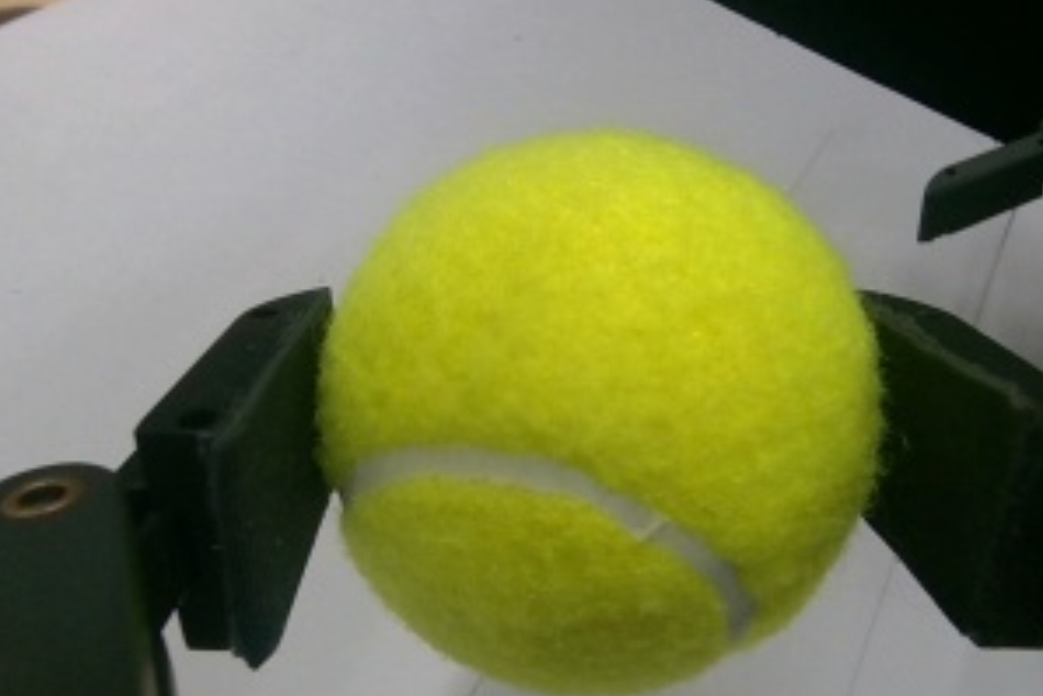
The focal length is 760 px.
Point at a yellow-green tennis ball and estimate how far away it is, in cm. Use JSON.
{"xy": [596, 407], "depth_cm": 5.9}
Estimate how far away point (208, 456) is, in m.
0.071
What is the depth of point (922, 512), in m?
0.090
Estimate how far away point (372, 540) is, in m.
0.072
